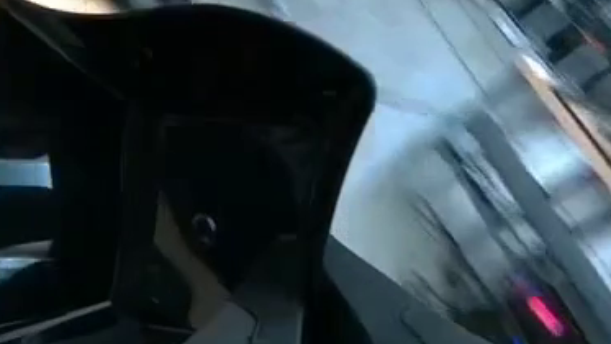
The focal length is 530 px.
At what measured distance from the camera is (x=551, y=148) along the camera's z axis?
265.9 cm

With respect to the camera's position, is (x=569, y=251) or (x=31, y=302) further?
(x=569, y=251)

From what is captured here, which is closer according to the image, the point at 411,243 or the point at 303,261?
the point at 303,261

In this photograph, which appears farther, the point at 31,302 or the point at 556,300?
the point at 556,300

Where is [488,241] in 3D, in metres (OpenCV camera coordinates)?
(0.878, 0.337, 2.683)

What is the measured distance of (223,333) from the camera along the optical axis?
63 mm

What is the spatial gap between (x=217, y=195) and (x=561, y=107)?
2.625m

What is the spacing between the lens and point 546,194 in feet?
8.540

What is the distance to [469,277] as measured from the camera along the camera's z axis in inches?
104.97

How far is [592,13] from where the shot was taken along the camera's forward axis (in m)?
3.138

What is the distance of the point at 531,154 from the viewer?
8.781 ft

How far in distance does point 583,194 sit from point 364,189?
98.7 cm

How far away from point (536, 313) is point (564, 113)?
88.3cm

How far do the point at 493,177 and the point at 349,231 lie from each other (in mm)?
904

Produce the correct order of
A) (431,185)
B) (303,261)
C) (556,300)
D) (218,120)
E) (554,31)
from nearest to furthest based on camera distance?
(303,261), (218,120), (556,300), (431,185), (554,31)

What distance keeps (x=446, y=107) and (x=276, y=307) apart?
3.820 m

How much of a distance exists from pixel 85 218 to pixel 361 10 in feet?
12.473

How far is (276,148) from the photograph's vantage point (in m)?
0.118

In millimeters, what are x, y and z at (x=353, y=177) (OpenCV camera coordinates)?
(215, 27, 2552)

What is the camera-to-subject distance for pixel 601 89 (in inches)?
111.71

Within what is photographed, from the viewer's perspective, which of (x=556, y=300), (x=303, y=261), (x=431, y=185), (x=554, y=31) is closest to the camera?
(x=303, y=261)

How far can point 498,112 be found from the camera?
8.920 feet

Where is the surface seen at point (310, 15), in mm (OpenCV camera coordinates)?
(21, -959, 3256)
